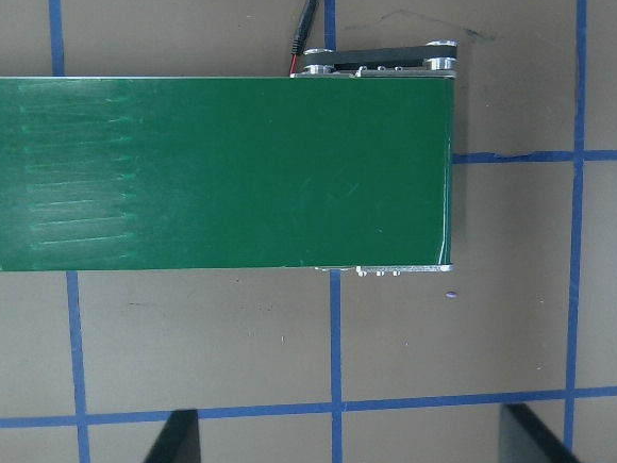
Let me know how far beyond the spot at column 169, row 253 the spot at column 551, row 164 sits along the viewing direction. Answer in meters. Around 0.084 m deeper.
Judging from the image, how far is the spot at column 314, row 353 from the spot at column 602, row 414? Answer in meters. Estimated: 0.308 m.
How much farther away does the spot at column 561, row 318 sit than the spot at column 398, row 199? Answer in meters. About 0.095 m.
Estimate depth: the spot at column 602, row 414. Answer in meters. It's about 0.505 m away.
Q: distance between the spot at column 616, row 345 and the spot at column 398, row 199? Answer in meters. Estimated: 0.298 m.
Report the point-to-point distance between the spot at column 169, row 253 and the spot at column 551, row 164. Answer in meters. They're about 0.363 m apart.
i need the depth for the spot at column 314, row 353
Answer in meters. The spot at column 314, row 353 sits about 0.479 m away.
